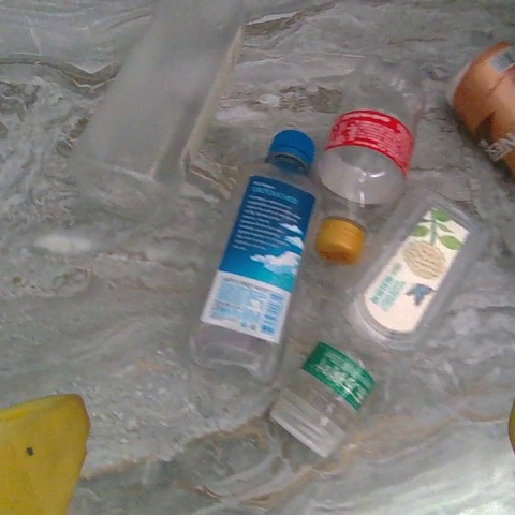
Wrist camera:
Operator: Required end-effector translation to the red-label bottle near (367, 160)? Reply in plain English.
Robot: 4.4cm to the right, 1.4cm up and 19.3cm forward in the gripper frame.
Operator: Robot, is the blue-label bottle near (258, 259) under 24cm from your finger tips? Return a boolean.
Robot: true
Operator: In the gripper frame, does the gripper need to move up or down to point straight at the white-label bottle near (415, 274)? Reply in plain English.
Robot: To aim directly at the white-label bottle near (415, 274), the end effector must shift, in its own frame, down.
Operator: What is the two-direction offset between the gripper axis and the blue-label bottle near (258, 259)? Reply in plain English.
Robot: In the tool frame, pointing the fingers straight at the blue-label bottle near (258, 259) calls for a shift of 2.0cm to the left and 2.5cm down.
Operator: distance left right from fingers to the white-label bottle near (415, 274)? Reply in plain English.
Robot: Something like 6.6cm to the right.
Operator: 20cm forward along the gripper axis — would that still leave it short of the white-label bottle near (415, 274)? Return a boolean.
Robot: false
